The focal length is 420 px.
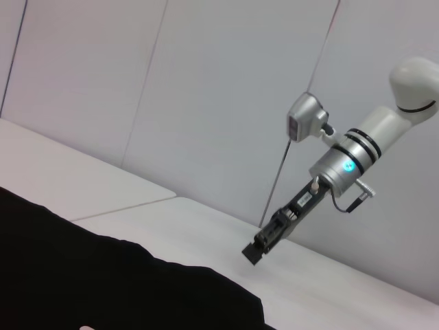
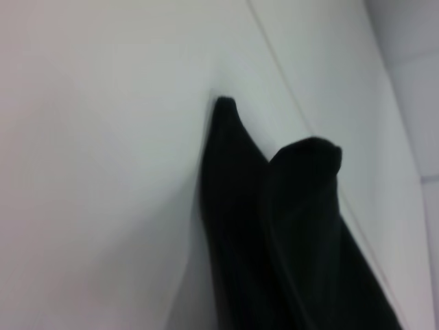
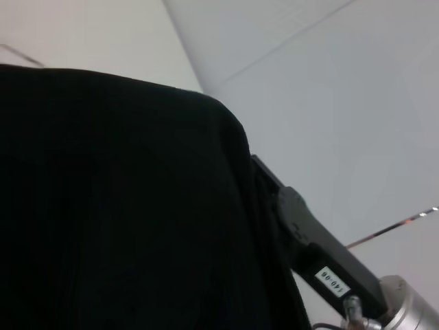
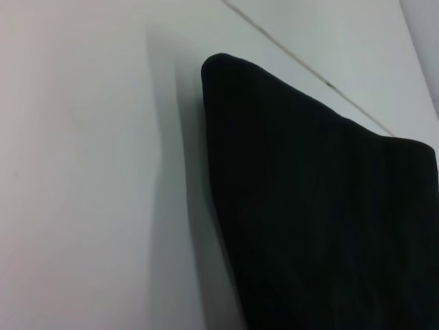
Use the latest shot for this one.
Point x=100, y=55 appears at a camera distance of 19.6 centimetres.
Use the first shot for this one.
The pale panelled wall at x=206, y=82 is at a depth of 87.5 centimetres.
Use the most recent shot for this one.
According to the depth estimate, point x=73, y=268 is 15.1 centimetres from the camera.
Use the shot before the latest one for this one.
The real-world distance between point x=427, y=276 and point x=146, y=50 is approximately 48.9 centimetres.
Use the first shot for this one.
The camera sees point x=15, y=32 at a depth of 100.0 centimetres.
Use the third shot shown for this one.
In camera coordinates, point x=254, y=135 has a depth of 69.1 centimetres.
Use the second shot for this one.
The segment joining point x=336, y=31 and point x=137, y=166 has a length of 50.2 centimetres.
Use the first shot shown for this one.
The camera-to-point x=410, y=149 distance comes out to 75.6 centimetres.
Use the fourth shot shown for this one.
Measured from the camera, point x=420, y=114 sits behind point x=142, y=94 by 44.3 centimetres.
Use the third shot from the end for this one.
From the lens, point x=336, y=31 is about 61.2 centimetres away.
